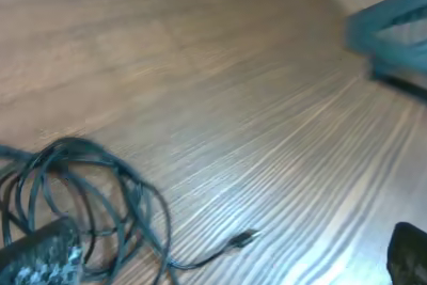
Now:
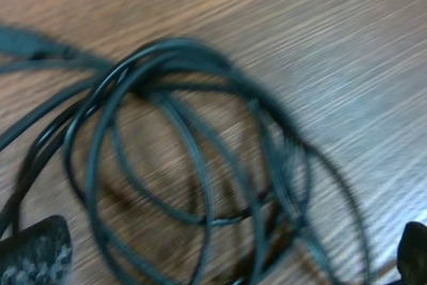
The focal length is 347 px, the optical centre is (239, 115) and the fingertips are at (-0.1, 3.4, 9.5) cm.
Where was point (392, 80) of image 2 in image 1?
[198, 156]
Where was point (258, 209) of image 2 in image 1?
[121, 228]
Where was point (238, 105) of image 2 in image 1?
[108, 172]
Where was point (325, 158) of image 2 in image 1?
[160, 199]
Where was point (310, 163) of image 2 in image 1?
[151, 202]
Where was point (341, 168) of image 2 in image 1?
[169, 204]
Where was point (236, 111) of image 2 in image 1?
[107, 176]
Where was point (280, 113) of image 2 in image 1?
[133, 175]
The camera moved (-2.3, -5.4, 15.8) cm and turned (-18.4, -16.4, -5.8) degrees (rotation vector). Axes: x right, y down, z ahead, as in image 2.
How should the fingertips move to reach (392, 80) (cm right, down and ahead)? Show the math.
In image 1: (198, 156)
Lens distortion: small
Without the rotation = (198, 156) rotated by (18.4, 16.4, 5.8) degrees = (301, 43)
Shift in x = 301 - 392 = -91 px
Pixels from centre = 301 - 239 = 62 px
Depth = (focal length · move right - pixels from centre · move ahead) / shift = (347 · (-2.3) - 62 · 15.8) / (-91) = (-798.1 - 979.6) / (-91) = -1777.7 / (-91) = 19.5 cm
Right of the camera = (x - centre x) · depth / focal length = (392 - 239) · 19.5 / 347 = 8.6 cm
Down from the camera = (y - centre y) · depth / focal length = (80 - 115) · 19.5 / 347 = -2.0 cm
Offset = (right, down, depth) - fingertips = (8.6, -2.0, 19.5) - (-0.1, 3.4, 9.5) = (8.7, -5.4, 10.0) cm
Would closing now pinch that exact spot? no
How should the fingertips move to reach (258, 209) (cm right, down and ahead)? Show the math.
In image 1: (121, 228)
Lens distortion: small
Without the rotation = (121, 228) rotated by (18.4, 16.4, 5.8) degrees = (224, 103)
Shift in y = 103 - 209 = -106 px
Pixels from centre = 103 - 115 = -12 px
Depth = (focal length · move down - pixels from centre · move ahead) / shift = (347 · (-5.4) - (-12) · 15.8) / (-106) = (-1873.8 - (-189.6)) / (-106) = -1684.2 / (-106) = 15.9 cm
Right of the camera = (x - centre x) · depth / focal length = (258 - 239) · 15.9 / 347 = 0.9 cm
Down from the camera = (y - centre y) · depth / focal length = (209 - 115) · 15.9 / 347 = 4.3 cm
Offset = (right, down, depth) - fingertips = (0.9, 4.3, 15.9) - (-0.1, 3.4, 9.5) = (1.0, 0.9, 6.4) cm
Would closing now pinch that exact spot? no
